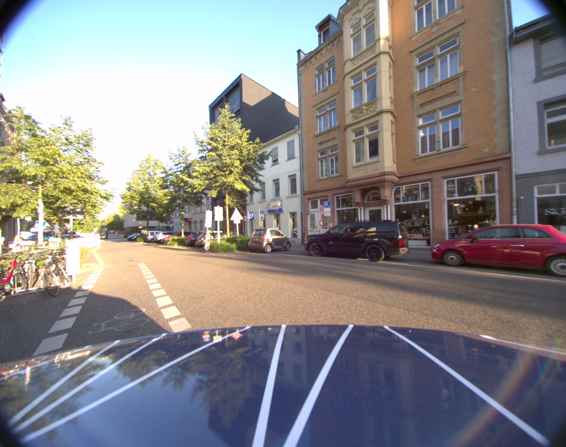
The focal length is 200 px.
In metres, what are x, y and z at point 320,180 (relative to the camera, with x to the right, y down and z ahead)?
(2.88, -3.60, 15.73)

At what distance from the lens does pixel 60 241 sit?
14637 mm

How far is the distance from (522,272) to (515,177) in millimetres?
4677

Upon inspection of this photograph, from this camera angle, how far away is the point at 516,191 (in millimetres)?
8667

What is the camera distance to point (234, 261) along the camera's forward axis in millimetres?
9848

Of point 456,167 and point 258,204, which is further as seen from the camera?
point 258,204

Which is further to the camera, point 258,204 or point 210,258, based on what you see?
point 258,204

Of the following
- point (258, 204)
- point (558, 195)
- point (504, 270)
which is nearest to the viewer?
point (504, 270)

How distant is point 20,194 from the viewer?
7.55 metres

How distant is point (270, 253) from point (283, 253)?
3.92ft

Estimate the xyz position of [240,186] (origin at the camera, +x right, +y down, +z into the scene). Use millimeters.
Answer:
(-3316, -2957, 15130)

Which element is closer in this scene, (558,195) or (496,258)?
(496,258)

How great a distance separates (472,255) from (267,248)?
9265mm

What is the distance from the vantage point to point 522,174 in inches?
338

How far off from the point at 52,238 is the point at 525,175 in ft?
93.5

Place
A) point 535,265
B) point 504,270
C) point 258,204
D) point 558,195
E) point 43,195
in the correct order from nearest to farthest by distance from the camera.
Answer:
point 535,265 < point 504,270 < point 558,195 < point 43,195 < point 258,204

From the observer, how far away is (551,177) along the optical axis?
804 cm

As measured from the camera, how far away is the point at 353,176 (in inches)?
497

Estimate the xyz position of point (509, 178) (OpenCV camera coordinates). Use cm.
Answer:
(1002, -211, 881)

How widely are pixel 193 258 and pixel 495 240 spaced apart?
510 inches

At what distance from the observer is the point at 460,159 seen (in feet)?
32.6

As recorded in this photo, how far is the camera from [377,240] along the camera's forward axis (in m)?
8.09

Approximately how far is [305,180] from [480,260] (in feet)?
40.8
